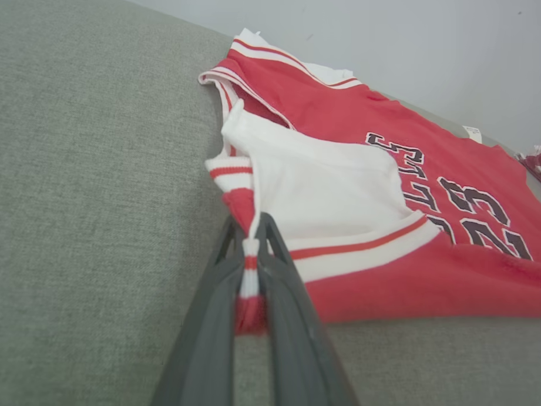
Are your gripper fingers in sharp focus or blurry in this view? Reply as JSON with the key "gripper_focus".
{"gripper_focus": "blurry"}
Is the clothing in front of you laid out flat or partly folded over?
Partly folded over
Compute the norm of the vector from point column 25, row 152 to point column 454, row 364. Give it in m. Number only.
0.255
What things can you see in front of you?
Lettered garment, grey fabric surface, gripper fingers
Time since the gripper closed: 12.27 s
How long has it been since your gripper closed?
It has been 12.27 s since my gripper closed.
